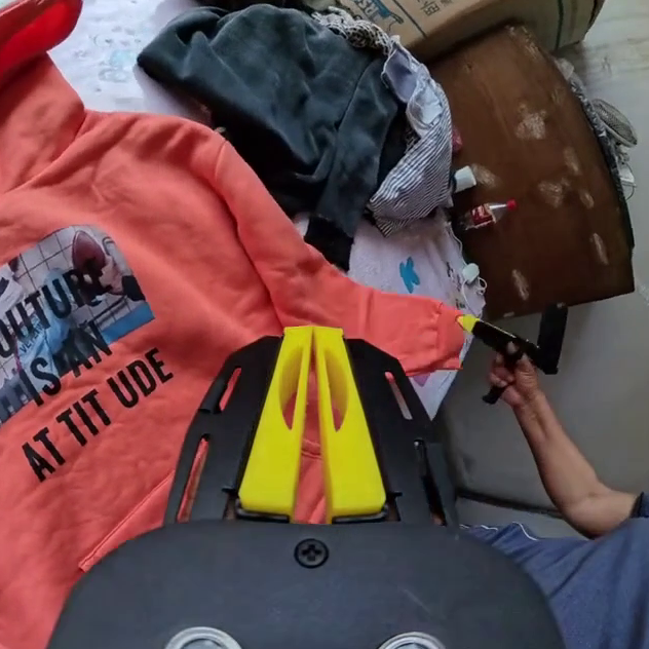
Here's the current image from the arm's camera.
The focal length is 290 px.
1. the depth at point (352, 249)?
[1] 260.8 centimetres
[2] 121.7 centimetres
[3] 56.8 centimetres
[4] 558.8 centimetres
3
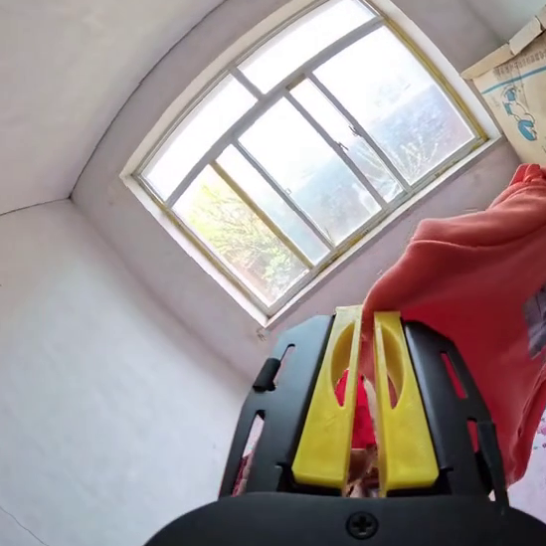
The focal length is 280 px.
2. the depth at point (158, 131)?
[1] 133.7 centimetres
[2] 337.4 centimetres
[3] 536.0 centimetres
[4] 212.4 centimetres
4
